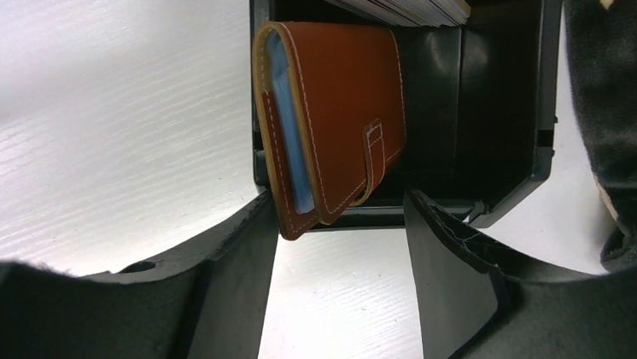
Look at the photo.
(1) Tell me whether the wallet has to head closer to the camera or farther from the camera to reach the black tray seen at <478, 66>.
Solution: Farther.
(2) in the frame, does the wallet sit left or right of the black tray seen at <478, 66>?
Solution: Left.
